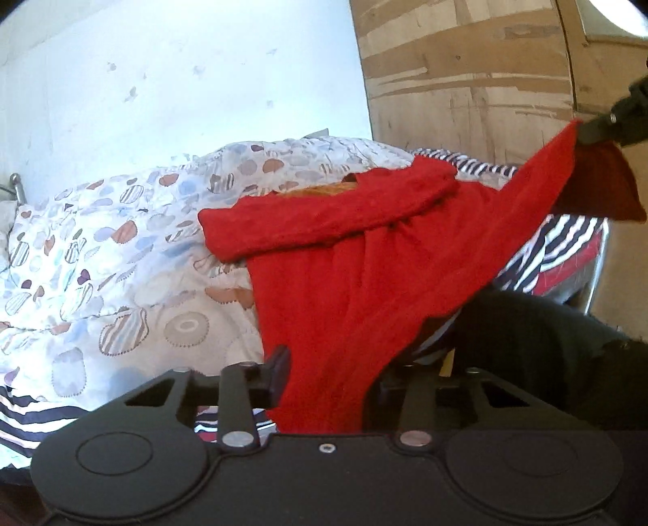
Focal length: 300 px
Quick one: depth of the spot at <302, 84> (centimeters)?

The camera is 152.5 centimeters from the spot at <302, 84>.

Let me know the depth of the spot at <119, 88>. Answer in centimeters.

Around 114.6 centimeters.

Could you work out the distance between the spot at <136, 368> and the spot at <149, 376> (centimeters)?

About 2.0 centimeters, straight-line.

